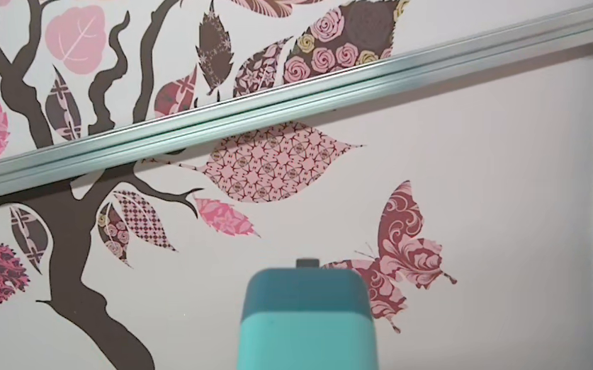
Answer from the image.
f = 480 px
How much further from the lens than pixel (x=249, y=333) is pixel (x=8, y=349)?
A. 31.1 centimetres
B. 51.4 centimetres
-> B. 51.4 centimetres
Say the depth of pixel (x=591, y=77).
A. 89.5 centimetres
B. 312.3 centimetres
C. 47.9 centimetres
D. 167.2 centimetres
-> C. 47.9 centimetres
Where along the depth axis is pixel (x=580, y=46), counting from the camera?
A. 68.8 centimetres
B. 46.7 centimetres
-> B. 46.7 centimetres
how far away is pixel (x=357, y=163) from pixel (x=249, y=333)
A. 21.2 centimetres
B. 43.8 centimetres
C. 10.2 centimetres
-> B. 43.8 centimetres
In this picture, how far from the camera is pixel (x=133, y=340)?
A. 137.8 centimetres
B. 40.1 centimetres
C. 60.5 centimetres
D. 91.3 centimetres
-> C. 60.5 centimetres
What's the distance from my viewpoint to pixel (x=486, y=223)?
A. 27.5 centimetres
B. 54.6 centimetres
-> B. 54.6 centimetres
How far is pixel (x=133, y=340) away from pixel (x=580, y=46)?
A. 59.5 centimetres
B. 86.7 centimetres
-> A. 59.5 centimetres
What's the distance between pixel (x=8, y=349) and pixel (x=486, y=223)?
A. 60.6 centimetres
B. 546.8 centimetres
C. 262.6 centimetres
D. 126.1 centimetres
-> A. 60.6 centimetres
